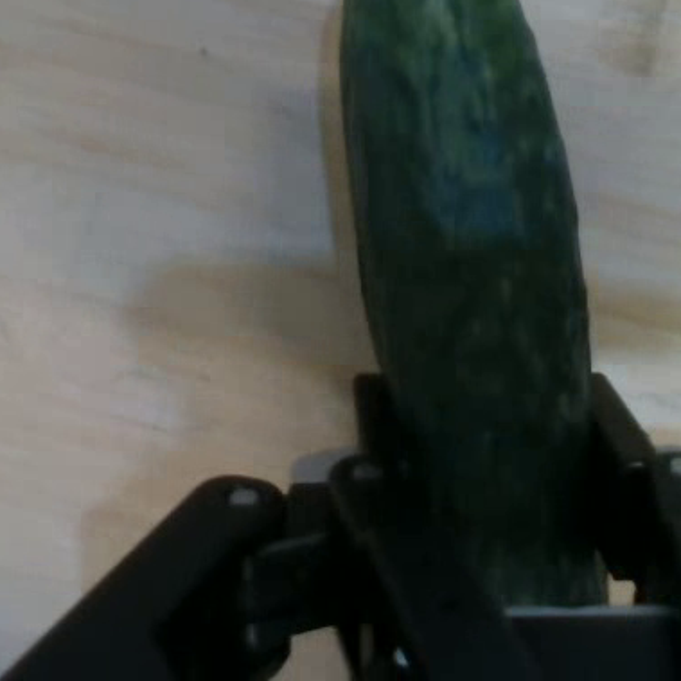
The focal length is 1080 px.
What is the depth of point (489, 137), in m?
0.154
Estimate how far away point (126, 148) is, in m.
0.242
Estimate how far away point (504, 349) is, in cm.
15.4
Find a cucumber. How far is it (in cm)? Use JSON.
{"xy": [464, 203], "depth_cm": 15.4}
